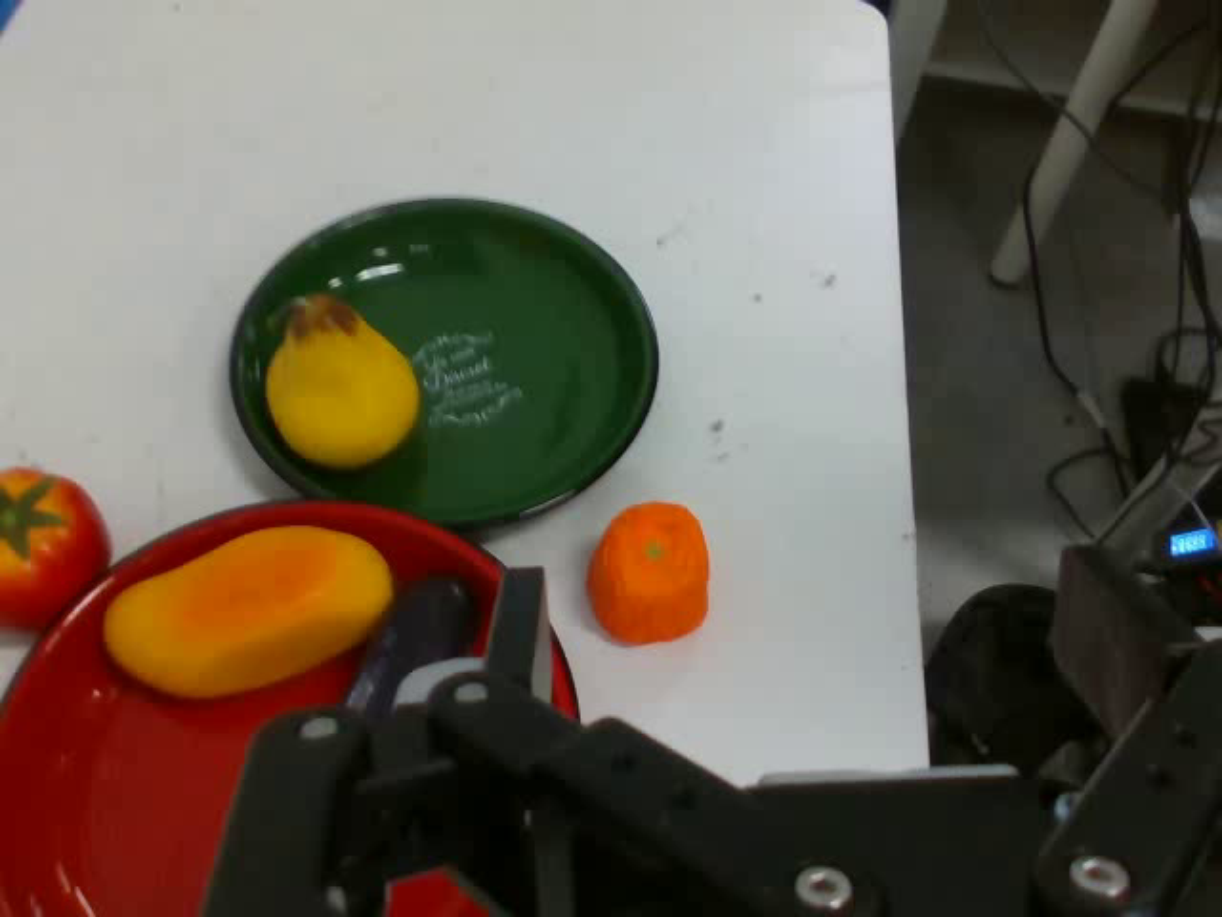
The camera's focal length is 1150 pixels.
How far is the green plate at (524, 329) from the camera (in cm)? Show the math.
True size ~ 21.8 cm
Opposite edges: (243, 313), (649, 404)
Size in the image = sqrt((649 - 243)**2 + (404 - 313)**2) = 416 px
Depth = focal length * true size / size in the image = 1150 * 21.8 / 416 = 60.3 cm
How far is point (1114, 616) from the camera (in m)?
0.163
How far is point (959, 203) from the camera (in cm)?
150.5
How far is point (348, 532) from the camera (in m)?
0.536
